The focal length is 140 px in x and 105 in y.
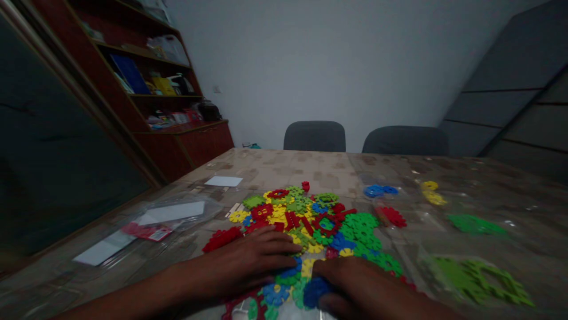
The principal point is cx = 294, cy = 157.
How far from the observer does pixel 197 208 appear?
351 millimetres

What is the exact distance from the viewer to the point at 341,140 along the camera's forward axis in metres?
0.934

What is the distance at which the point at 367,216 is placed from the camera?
0.330 metres

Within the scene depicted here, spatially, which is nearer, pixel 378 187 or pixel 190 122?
pixel 378 187

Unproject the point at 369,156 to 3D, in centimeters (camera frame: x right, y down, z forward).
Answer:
(37.1, -0.9, 69.3)

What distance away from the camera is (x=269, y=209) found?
35.2cm

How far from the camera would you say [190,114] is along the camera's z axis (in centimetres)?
158.2

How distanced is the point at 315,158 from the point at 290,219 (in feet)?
1.364

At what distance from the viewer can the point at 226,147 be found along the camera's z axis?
6.007ft

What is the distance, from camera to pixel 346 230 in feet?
0.977

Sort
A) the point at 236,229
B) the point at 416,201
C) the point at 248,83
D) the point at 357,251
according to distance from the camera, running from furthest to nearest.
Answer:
the point at 248,83, the point at 416,201, the point at 236,229, the point at 357,251

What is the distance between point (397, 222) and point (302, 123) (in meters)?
0.816

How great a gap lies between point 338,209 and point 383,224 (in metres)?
0.100

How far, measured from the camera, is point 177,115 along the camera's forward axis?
1.480 meters

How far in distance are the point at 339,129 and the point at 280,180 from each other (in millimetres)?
662

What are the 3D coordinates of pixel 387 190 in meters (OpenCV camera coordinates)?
(0.283, 0.133, 0.426)

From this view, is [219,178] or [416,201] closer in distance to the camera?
[416,201]

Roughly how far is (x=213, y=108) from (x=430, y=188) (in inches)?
77.81

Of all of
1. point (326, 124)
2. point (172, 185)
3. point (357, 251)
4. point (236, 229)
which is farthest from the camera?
point (326, 124)

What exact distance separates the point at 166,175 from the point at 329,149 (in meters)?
1.639

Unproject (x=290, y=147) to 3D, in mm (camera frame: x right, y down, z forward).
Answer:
(-31, -97, 944)

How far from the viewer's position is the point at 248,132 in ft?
5.633

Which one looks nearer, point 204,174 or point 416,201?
point 416,201
